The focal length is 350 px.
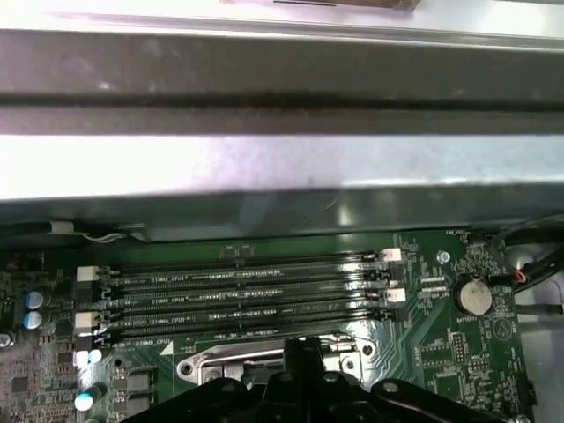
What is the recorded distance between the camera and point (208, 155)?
3.9 centimetres

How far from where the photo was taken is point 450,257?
20.6 centimetres

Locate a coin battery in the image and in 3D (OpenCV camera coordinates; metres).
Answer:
(469,295), at (0.107, 0.045, 0.198)

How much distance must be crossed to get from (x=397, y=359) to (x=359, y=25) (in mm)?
221

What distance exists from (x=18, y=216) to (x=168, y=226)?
0.195ft

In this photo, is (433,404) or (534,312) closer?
(433,404)

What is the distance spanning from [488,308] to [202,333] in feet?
0.533

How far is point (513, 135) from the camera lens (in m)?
0.046

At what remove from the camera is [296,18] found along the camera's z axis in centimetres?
23.8

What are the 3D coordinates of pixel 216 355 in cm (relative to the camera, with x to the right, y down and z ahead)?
(-3.2, 7.0, 17.5)

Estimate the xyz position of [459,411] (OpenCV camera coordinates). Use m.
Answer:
(0.043, 0.047, 0.084)

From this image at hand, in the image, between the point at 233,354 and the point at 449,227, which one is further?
the point at 449,227

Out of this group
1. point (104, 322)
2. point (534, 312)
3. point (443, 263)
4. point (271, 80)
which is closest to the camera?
point (271, 80)

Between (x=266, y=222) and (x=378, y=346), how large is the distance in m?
0.098

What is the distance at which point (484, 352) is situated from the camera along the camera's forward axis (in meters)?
0.200

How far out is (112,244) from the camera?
0.582 feet

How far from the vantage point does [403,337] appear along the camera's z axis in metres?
0.194

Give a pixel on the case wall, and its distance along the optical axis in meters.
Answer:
[265, 168], 0.040 meters

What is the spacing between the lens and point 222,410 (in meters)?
0.089
